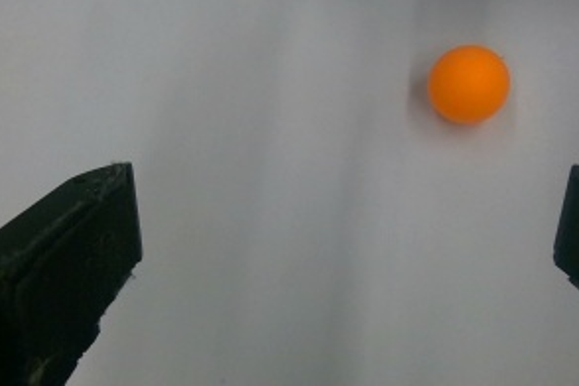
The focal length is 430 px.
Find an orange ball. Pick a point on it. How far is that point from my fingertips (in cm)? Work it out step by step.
Where the fingertips would meet: at (345, 178), depth ≈ 11.4 cm
Orange ball: at (469, 73), depth ≈ 20.7 cm
Forward = object depth - fingertip depth = 20.7 - 11.4 = 9.3 cm
Right of the fingertips ≈ 6.8 cm
Down from the fingertips ≈ -4.4 cm
Distance = √(forward² + right² + down²) = √(9.3² + 6.8² + (-4.4)²) = 12.3 cm
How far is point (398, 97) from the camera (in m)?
0.248
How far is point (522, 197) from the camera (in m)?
0.220
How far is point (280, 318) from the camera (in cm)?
22.3
